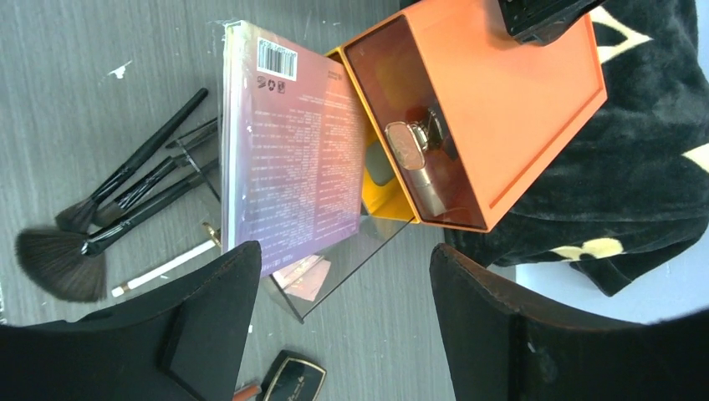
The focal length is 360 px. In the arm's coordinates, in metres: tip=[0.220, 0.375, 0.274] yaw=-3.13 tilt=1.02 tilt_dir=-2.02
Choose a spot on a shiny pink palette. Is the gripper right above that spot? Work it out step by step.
Shiny pink palette: pixel (288, 159)
Where the gripper would land: (259, 233)
Error right in the image: about 0.020 m
Error up in the image: about 0.048 m
Image right, in the arm's axes = (cos(yaw), sin(yaw)) = (cos(-3.13), sin(-3.13)) = (-1.000, -0.012)
Image up, in the arm's axes = (-sin(yaw), cos(yaw)) = (0.012, -1.000)
Move = error right * image right + error up * image up = 0.020 * (-1.000, -0.012) + 0.048 * (0.012, -1.000) = (-0.019, -0.048) m
Target = tip + move = (0.220, 0.375) + (-0.019, -0.048) = (0.201, 0.327) m
Distance to move = sqrt((-0.019)^2 + (-0.048)^2) = 0.052 m
Lined up (within 0.02 m)? 0.052 >= 0.02, so no
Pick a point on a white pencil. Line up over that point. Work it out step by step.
White pencil: pixel (163, 267)
Where the gripper would land: (259, 233)
Error right in the image: about -0.030 m
Error up in the image: about -0.042 m
Image right, in the arm's axes = (cos(yaw), sin(yaw)) = (cos(-3.13), sin(-3.13)) = (-1.000, -0.012)
Image up, in the arm's axes = (-sin(yaw), cos(yaw)) = (0.012, -1.000)
Move = error right * image right + error up * image up = -0.030 * (-1.000, -0.012) + (-0.042) * (0.012, -1.000) = (0.029, 0.042) m
Target = tip + move = (0.220, 0.375) + (0.029, 0.042) = (0.249, 0.417) m
Distance to move = sqrt(0.029^2 + 0.042^2) = 0.051 m
Lined up before moving (within 0.02 m)? 0.051 >= 0.02, so no
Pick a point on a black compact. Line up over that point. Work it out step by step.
Black compact: pixel (293, 376)
Where the gripper would land: (259, 233)
Error right in the image: about 0.098 m
Error up in the image: about -0.176 m
Image right, in the arm's axes = (cos(yaw), sin(yaw)) = (cos(-3.13), sin(-3.13)) = (-1.000, -0.012)
Image up, in the arm's axes = (-sin(yaw), cos(yaw)) = (0.012, -1.000)
Move = error right * image right + error up * image up = 0.098 * (-1.000, -0.012) + (-0.176) * (0.012, -1.000) = (-0.100, 0.175) m
Target = tip + move = (0.220, 0.375) + (-0.100, 0.175) = (0.120, 0.550) m
Distance to move = sqrt((-0.100)^2 + 0.175^2) = 0.202 m
Lined up before moving (within 0.02 m)? 0.202 >= 0.02, so no
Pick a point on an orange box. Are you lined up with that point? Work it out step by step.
Orange box: pixel (510, 109)
Where the gripper would land: (259, 233)
Error right in the image: about 0.178 m
Error up in the image: about 0.091 m
Image right, in the arm's axes = (cos(yaw), sin(yaw)) = (cos(-3.13), sin(-3.13)) = (-1.000, -0.012)
Image up, in the arm's axes = (-sin(yaw), cos(yaw)) = (0.012, -1.000)
Move = error right * image right + error up * image up = 0.178 * (-1.000, -0.012) + 0.091 * (0.012, -1.000) = (-0.177, -0.093) m
Target = tip + move = (0.220, 0.375) + (-0.177, -0.093) = (0.043, 0.282) m
Distance to move = sqrt((-0.177)^2 + (-0.093)^2) = 0.200 m
Lined up (within 0.02 m)? 0.200 >= 0.02, so no
